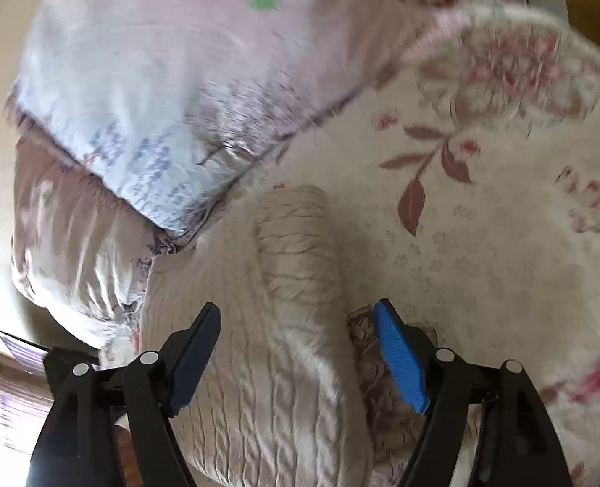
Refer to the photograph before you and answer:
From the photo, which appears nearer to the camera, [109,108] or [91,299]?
[109,108]

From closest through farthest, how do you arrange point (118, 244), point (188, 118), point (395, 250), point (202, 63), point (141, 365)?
point (141, 365)
point (395, 250)
point (202, 63)
point (188, 118)
point (118, 244)

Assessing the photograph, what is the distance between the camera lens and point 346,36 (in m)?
0.159

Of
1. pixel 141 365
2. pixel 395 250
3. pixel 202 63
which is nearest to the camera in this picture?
pixel 141 365

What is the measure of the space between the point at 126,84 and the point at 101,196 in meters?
0.194

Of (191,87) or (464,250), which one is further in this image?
(191,87)

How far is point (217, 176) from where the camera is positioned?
0.886 ft

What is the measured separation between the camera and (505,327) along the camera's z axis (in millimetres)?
85

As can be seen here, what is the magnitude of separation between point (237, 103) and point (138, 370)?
0.705 feet

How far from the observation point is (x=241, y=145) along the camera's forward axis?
9.66 inches

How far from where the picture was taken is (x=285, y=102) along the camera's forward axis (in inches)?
8.20

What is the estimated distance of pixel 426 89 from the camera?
15.5 centimetres

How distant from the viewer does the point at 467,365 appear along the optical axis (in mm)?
67

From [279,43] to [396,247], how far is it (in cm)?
17.5

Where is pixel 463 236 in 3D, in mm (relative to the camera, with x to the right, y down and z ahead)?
(84, -3, 114)

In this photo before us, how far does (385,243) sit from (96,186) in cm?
37.7

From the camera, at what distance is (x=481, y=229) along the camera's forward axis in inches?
4.25

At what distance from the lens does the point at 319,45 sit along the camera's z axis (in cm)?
16.3

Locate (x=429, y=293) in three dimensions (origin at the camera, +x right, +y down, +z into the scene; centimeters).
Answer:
(6.5, 2.5, 11.8)

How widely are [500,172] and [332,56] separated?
0.520 feet

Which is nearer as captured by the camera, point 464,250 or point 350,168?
point 464,250

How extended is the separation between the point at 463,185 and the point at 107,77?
0.981 ft

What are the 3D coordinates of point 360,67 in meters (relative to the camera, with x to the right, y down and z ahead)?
(0.055, -0.157, 0.188)
